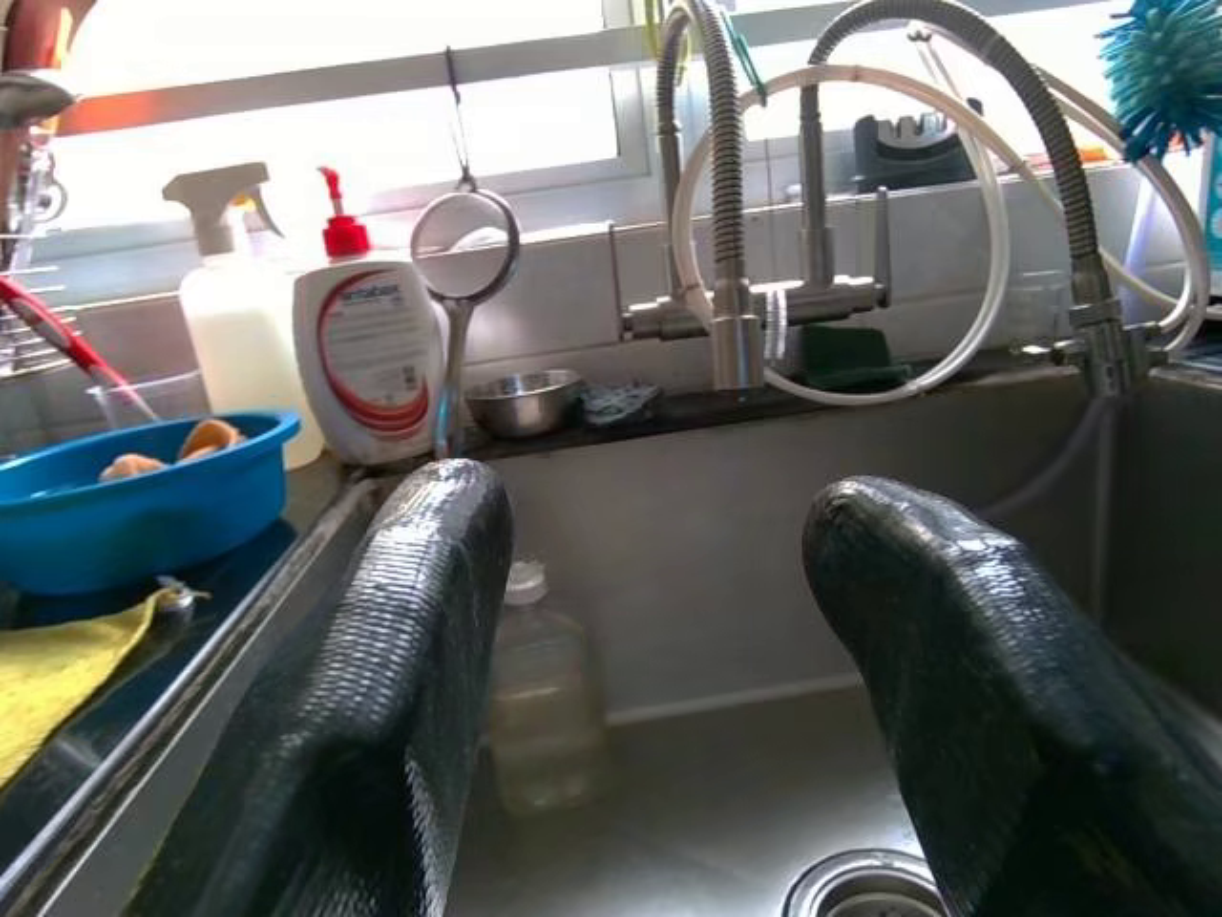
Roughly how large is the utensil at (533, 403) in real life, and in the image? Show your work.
Real size ≈ 7.3 cm
Edge pixels: (472, 412), (578, 397)
Size in pixels = √((578 − 472)² + (412 − 397)²) = 107 px
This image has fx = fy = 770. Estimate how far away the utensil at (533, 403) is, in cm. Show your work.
Depth = focal length × real size / size in pixels = 770 × 7.3 / 107 = 52.5 cm
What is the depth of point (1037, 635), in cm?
6.1
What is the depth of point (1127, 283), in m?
0.504
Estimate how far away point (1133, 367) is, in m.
0.405
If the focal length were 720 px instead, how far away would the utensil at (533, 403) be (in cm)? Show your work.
Depth = focal length × real size / size in pixels = 720 × 7.3 / 107 = 49.1 cm
